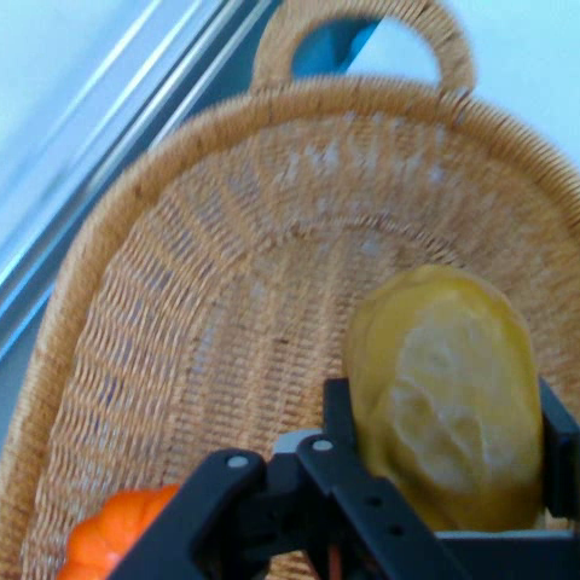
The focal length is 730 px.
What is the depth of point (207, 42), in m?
0.518
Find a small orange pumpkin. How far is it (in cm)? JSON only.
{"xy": [100, 540], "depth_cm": 32.2}
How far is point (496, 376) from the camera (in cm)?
15.2
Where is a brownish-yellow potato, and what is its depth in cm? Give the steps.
Pixel: (439, 363)
Edge pixels: (354, 411), (537, 390)
Size in pixels = sqrt((537 - 354)**2 + (411 - 390)**2) = 184 px
Real size ~ 3.8 cm
Depth = focal length * real size / size in pixels = 730 * 3.8 / 184 = 15.1 cm
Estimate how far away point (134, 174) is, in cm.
38.1
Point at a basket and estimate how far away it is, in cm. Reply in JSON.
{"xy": [214, 278], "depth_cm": 41.4}
